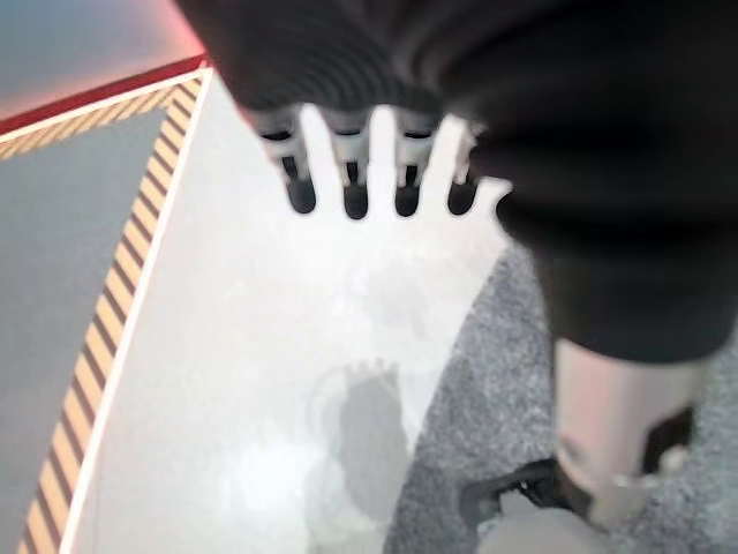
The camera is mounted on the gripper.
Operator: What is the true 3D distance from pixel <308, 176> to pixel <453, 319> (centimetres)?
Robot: 50.9 centimetres
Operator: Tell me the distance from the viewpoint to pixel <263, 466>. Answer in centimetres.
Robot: 59.0 centimetres
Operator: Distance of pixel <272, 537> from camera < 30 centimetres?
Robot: no
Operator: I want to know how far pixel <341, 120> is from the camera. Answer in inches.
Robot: 3.6 inches
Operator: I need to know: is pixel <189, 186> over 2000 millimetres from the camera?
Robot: no
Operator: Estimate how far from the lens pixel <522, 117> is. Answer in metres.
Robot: 0.051 metres
